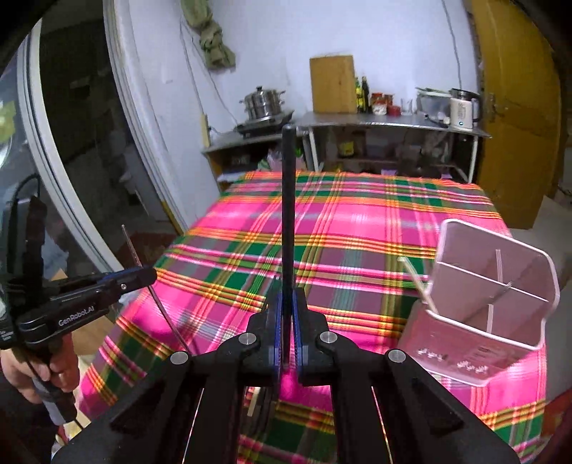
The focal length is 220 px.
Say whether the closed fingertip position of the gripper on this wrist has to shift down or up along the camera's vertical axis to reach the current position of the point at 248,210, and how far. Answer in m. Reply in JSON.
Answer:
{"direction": "up", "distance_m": 0.106}

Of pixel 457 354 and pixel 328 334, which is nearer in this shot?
pixel 328 334

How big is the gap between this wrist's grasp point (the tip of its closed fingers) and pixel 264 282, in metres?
0.220

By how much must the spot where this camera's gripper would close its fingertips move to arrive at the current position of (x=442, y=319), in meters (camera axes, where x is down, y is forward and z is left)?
(0.026, 0.003, -0.123)

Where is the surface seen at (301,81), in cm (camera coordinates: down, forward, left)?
(-113.5, 128.0, -12.5)

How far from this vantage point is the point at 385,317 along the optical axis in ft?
0.829

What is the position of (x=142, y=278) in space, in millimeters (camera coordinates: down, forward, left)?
(36, 170, 129)

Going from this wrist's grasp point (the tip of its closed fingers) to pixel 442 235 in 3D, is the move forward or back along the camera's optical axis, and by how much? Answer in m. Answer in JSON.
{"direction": "forward", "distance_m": 0.029}

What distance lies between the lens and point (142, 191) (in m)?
1.744

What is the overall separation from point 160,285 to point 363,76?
1.587 meters

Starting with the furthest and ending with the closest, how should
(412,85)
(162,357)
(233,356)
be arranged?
(412,85), (162,357), (233,356)

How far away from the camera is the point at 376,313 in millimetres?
259

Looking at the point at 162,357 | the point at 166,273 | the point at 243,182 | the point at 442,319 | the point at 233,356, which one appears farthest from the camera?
the point at 243,182

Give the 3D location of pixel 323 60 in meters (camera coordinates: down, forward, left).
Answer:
(-1.209, 1.105, -0.269)

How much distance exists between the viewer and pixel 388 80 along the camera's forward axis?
1.069 metres

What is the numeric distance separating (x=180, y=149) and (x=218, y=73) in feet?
2.608

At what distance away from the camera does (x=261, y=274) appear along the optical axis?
35.7 centimetres

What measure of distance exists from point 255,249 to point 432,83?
1.617m

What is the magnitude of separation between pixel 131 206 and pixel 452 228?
3.404 metres

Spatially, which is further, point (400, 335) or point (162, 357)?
point (162, 357)

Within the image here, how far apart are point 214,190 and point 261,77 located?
0.940 metres

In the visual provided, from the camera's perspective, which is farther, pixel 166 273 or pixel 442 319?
pixel 166 273

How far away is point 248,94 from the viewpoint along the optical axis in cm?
142.0

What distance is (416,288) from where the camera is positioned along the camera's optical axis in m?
0.270

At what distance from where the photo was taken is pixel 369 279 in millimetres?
303

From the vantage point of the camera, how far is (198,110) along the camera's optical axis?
3.938 ft

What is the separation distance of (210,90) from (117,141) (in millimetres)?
1806
